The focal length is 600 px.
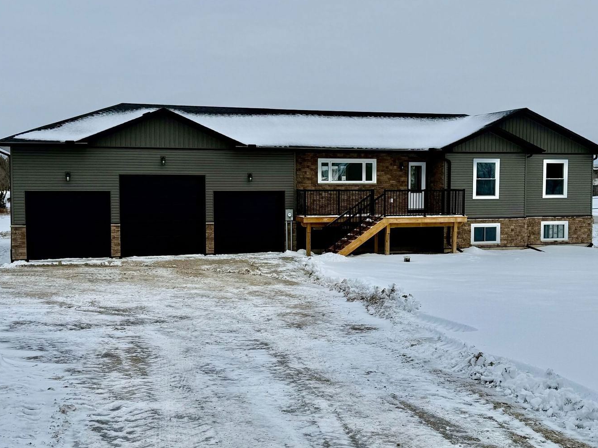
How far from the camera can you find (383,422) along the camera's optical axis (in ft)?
20.1

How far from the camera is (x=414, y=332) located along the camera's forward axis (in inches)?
395

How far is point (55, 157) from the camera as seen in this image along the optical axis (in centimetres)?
2057

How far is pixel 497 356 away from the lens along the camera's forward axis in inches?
318

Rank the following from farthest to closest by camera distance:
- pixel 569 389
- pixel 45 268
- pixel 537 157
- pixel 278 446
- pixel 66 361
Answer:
pixel 537 157 > pixel 45 268 > pixel 66 361 > pixel 569 389 > pixel 278 446

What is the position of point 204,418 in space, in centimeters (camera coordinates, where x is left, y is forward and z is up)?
(97, 617, -199)

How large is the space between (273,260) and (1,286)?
858 cm

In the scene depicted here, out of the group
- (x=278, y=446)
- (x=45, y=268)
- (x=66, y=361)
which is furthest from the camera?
(x=45, y=268)

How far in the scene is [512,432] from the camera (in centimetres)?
588

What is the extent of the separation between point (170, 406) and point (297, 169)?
17.5 meters

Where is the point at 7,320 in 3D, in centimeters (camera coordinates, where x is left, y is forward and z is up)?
(521, 1078, -173)

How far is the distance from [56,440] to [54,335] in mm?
4507

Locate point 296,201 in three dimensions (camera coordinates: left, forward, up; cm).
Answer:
(9, 2333, 87)

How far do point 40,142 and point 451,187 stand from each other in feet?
49.5

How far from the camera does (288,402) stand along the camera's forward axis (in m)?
6.69

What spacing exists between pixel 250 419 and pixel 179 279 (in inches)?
419

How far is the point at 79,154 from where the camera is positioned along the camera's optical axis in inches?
818

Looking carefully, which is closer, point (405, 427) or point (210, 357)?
point (405, 427)

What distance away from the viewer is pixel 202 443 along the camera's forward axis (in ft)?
18.3

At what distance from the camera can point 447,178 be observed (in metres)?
23.6

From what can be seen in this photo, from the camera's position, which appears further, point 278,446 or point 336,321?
point 336,321

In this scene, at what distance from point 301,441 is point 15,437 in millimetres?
2644

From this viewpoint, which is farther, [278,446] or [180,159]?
[180,159]
